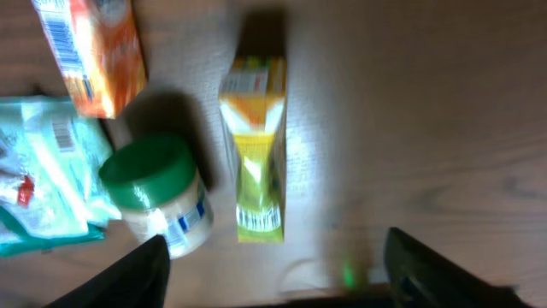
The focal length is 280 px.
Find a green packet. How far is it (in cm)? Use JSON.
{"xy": [253, 93], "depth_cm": 15.2}
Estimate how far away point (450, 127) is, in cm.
21.9
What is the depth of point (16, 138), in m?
0.215
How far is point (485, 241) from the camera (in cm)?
30.1
